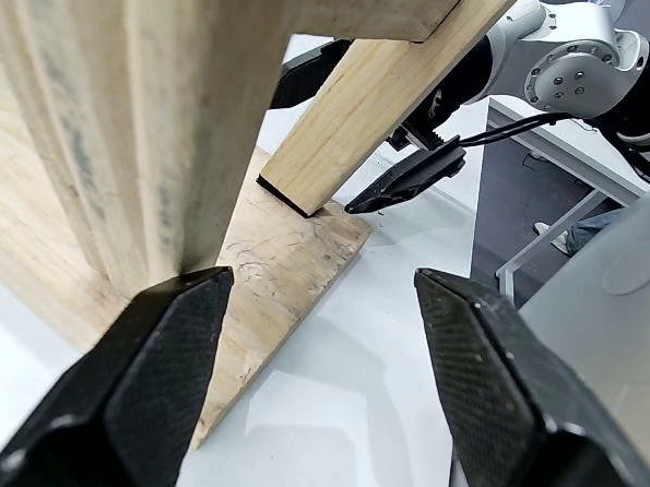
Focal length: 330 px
How far away from the viewer does the point at (144, 181) sit?
Answer:
Around 7.4 cm.
The point at (365, 426) nearer to the lens than the point at (476, 312)? Reply YES or NO.
Answer:
NO
Does the point at (107, 165) or the point at (249, 377) sit farther from the camera?
Answer:
The point at (249, 377).
Where along the depth axis is the point at (16, 310), counting from the camera?
Answer:
Close to 12.1 cm.
Estimate how far from the lens the point at (337, 81) is.
Answer:
Depth: 17.7 cm.
How much is the distance from the point at (107, 165) to the point at (365, 426)?
Answer:
My estimate is 13.4 cm.
